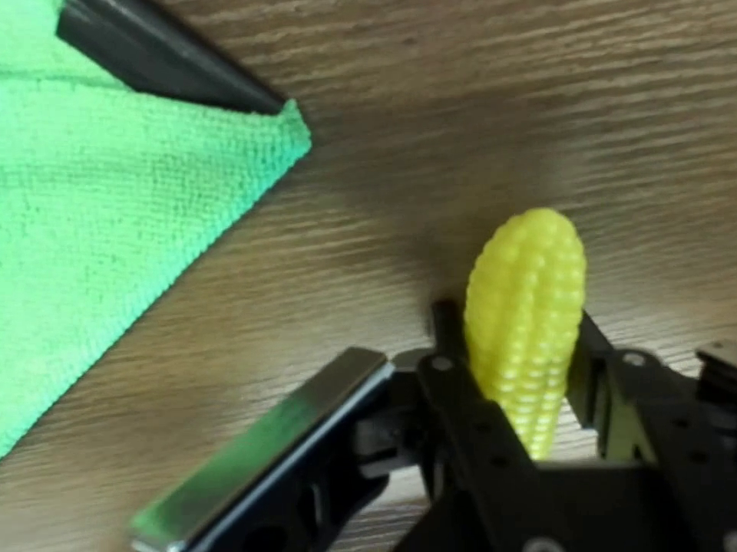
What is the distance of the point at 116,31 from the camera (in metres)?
0.14

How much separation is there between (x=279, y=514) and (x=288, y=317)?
94mm

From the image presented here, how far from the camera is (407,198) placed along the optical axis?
158 mm

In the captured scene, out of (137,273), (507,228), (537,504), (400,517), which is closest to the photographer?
(537,504)

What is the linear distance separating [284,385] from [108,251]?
0.07 meters

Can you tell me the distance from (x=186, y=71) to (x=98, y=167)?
3.6 cm

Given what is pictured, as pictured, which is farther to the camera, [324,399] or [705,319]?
[705,319]

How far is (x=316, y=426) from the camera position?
104mm

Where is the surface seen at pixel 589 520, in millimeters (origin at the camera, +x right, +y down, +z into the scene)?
(33, 36, 81)

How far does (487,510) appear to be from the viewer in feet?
0.24

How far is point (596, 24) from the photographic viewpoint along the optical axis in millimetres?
137

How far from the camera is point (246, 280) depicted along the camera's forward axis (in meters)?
0.17

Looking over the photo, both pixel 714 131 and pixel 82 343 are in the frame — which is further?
pixel 82 343

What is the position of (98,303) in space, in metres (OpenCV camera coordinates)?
(-0.079, 0.008, 0.174)

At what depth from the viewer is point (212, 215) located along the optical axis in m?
0.16

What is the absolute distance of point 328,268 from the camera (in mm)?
169

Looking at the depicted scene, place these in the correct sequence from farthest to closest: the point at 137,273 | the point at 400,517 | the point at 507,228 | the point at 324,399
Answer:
the point at 400,517 → the point at 137,273 → the point at 507,228 → the point at 324,399

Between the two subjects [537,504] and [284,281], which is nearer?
[537,504]

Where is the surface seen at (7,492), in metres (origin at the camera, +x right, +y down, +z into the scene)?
(-0.128, 0.077, 0.212)

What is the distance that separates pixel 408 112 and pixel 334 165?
0.081ft

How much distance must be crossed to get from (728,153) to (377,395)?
0.12 meters

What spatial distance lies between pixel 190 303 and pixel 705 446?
14.1 cm

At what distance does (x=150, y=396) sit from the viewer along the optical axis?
191 mm
